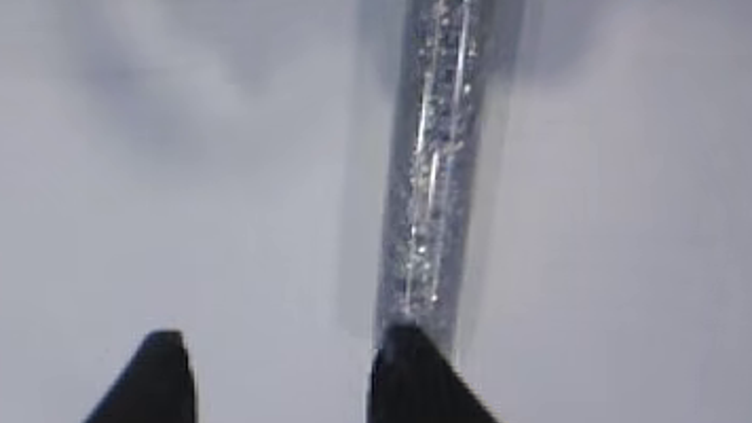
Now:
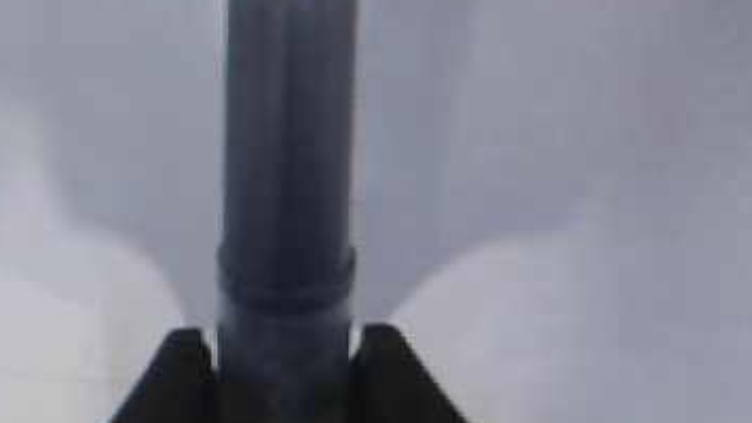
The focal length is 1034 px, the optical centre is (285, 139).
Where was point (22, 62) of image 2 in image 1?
out of view
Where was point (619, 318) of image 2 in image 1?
out of view
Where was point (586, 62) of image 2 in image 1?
out of view
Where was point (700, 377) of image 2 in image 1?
out of view
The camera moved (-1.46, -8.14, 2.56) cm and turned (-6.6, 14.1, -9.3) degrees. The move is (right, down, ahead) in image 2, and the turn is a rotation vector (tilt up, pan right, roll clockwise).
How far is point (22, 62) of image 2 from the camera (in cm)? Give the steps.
In image 1: out of view, so can't triangulate
Estimated depth ≈ 12.0 cm
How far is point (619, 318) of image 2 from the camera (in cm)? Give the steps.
In image 1: out of view, so can't triangulate
Estimated depth ≈ 13.4 cm
